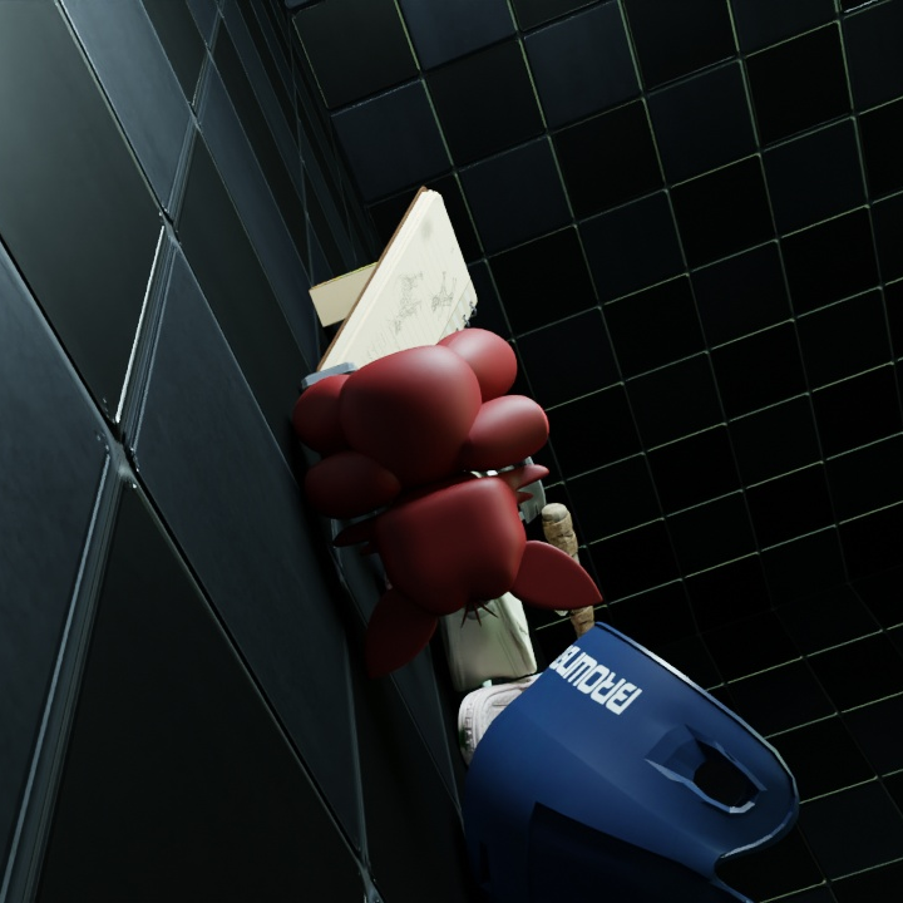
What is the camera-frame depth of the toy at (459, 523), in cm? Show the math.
Edge pixels: (465, 329), (560, 610)
Physical size across the line of sight ≈ 19.0 cm
Size in pixels = √((560 − 465)² + (610 − 329)²) = 297 px
Focal length ≈ 1150 px
Depth = focal length × physical size ÷ size in pixels = 1150 × 19.0 ÷ 297 = 73.6 cm
